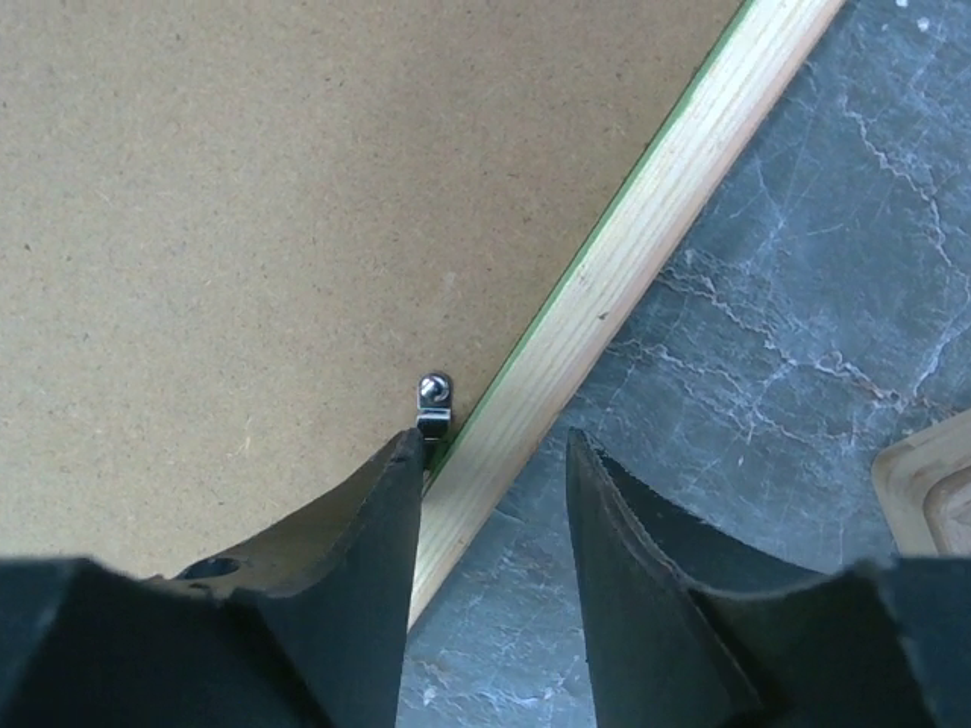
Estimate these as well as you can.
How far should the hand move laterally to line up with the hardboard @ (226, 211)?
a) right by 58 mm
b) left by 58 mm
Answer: b
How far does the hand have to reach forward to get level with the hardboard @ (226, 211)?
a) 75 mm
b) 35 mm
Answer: b
